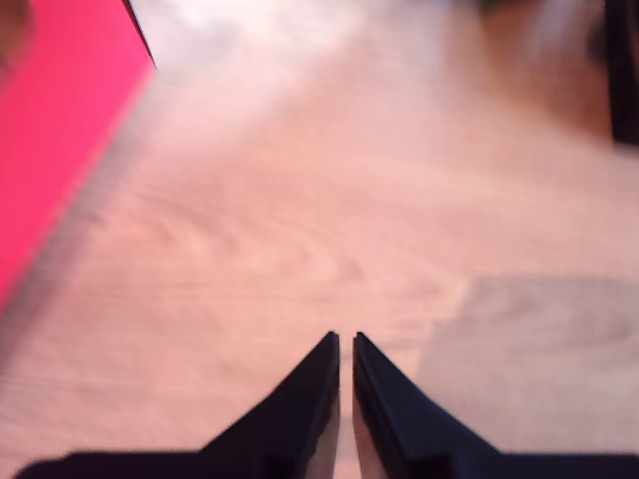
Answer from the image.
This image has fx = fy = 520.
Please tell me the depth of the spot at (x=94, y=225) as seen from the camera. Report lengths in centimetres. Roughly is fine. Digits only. 28
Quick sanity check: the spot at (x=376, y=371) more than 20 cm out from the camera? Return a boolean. false
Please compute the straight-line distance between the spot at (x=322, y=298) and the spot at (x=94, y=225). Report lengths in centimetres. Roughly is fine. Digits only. 12
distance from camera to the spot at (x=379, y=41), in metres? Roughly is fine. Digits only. 0.32
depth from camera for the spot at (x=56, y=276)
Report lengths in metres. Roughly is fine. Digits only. 0.27
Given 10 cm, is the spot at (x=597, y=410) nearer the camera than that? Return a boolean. false
